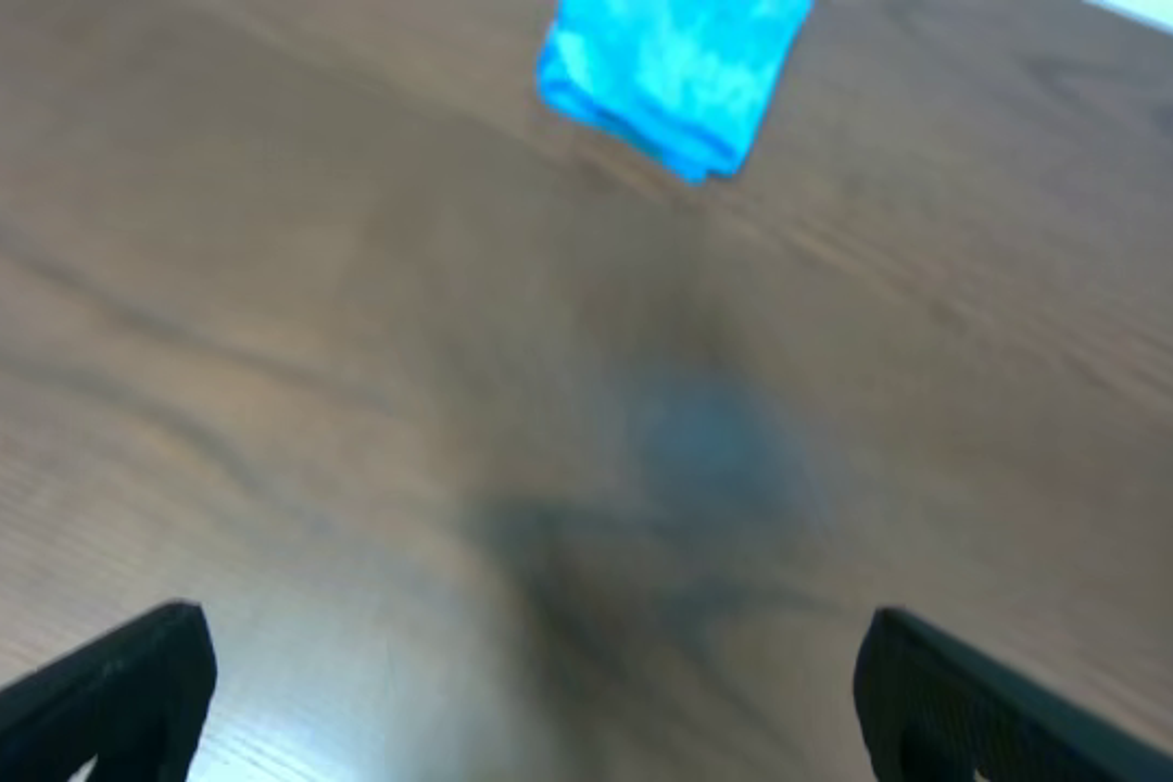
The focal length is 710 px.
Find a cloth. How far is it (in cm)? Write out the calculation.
Position in the image: (657, 66)
Edges: (541, 91), (772, 91)
Apparent size = 772 - 541 = 231 px
Real size ≈ 13.6 cm
Distance = focal length · real size / apparent size = 710 · 13.6 / 231 = 41.8 cm
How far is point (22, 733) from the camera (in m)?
0.062
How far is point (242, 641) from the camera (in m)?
0.295
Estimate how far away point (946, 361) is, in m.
0.387
